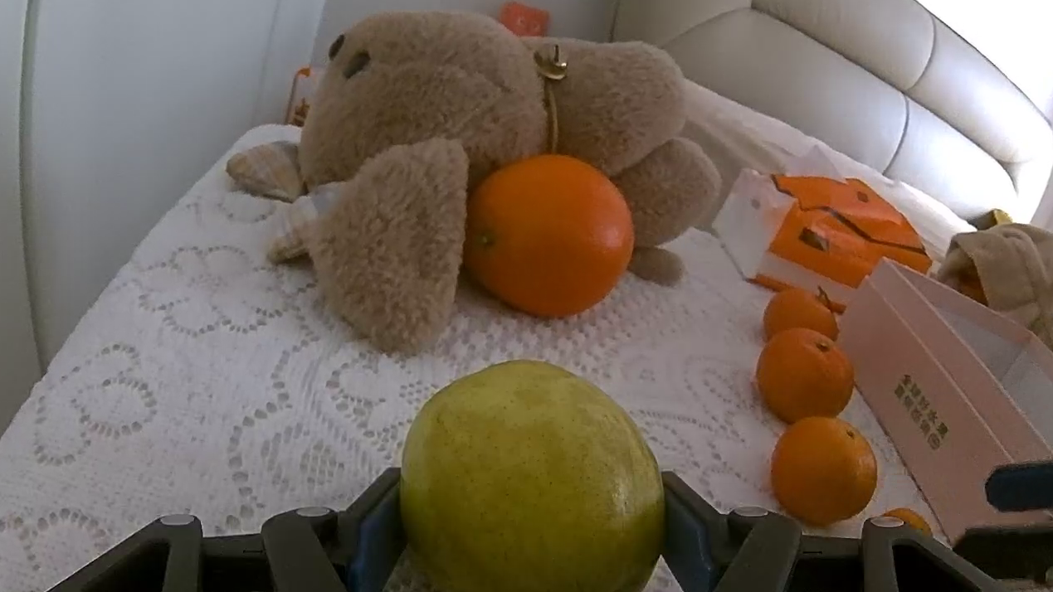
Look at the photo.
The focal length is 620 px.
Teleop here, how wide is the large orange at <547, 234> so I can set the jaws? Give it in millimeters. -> The large orange at <547, 234>: about 72 millimeters.
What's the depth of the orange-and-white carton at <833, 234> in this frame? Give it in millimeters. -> It's roughly 386 millimeters from the lens.
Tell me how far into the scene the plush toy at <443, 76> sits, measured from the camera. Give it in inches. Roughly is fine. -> It's 10 inches away.
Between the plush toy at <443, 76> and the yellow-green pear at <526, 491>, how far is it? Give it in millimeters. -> ~193 millimeters
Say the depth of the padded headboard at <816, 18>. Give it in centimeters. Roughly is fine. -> Estimated at 137 centimeters.
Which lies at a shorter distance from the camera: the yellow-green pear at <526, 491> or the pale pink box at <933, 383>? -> The yellow-green pear is closer.
